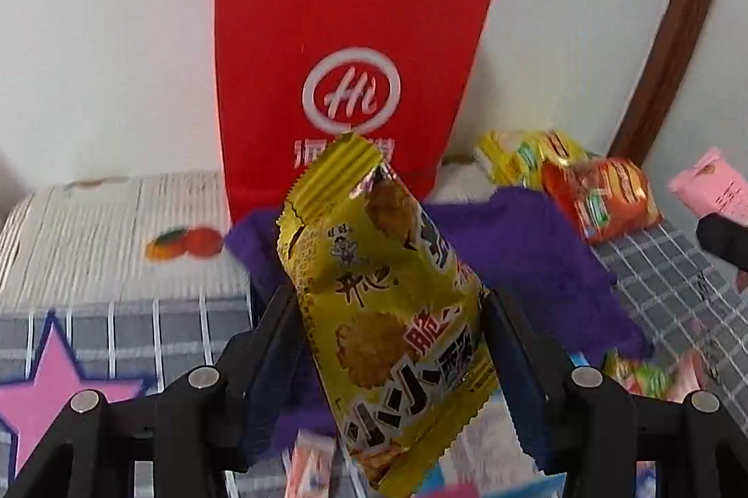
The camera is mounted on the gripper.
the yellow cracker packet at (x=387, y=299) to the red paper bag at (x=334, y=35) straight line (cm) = 26.1
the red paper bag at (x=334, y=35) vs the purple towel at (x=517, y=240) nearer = red paper bag
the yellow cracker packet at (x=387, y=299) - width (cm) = 4.7
